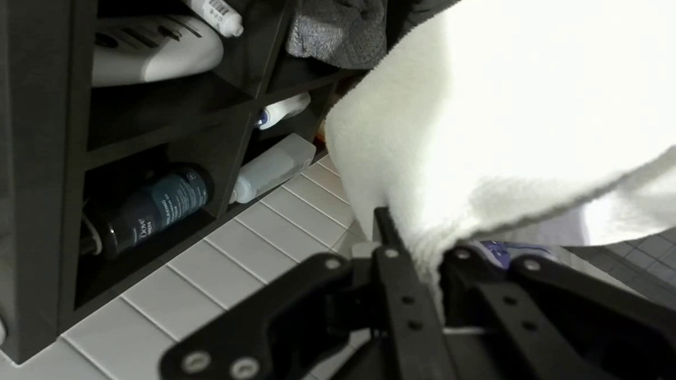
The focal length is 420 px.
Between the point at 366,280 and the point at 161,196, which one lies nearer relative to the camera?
the point at 366,280

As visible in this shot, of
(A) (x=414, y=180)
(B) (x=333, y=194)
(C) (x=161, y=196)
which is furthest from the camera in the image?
(B) (x=333, y=194)

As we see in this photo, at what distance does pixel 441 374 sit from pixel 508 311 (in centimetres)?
3.0

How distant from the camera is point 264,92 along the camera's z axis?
1.712 ft

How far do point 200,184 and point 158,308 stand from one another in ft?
0.56

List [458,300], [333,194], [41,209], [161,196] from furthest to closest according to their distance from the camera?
[333,194], [161,196], [41,209], [458,300]

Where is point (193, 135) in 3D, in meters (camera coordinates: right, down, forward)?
(-0.198, -0.075, 0.569)

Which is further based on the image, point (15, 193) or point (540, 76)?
point (15, 193)

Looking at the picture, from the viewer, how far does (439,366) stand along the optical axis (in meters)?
0.07

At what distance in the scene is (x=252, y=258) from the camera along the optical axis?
626 millimetres

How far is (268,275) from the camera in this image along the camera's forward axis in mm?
613

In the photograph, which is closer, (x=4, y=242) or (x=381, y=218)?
(x=381, y=218)

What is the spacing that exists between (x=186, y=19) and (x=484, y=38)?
452mm

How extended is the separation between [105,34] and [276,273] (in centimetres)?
37.8

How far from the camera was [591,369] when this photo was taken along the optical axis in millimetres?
75

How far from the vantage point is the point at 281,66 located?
23.27 inches

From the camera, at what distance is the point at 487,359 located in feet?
0.29

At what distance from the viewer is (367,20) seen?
630 millimetres

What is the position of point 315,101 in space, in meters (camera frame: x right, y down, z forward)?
(-0.041, -0.160, 0.753)

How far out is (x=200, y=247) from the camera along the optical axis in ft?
1.97

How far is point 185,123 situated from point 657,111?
39.1 centimetres

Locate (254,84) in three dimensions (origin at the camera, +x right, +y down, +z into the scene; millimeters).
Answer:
(-101, -127, 507)

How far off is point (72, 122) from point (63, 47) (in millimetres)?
57
